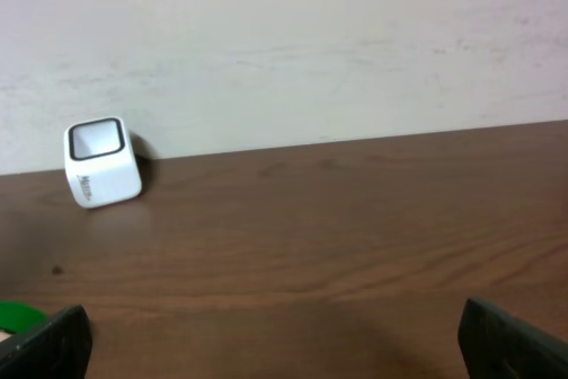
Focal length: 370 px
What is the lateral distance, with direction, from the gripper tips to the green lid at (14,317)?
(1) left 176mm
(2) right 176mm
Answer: 1
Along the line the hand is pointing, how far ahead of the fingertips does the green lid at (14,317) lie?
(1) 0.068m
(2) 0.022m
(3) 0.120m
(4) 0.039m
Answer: 3
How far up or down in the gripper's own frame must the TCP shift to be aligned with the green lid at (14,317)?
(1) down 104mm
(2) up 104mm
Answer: 1
